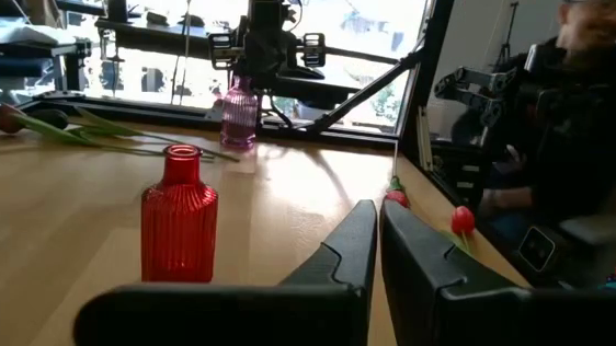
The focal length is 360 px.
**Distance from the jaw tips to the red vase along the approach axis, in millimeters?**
151

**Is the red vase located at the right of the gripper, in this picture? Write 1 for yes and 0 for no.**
0

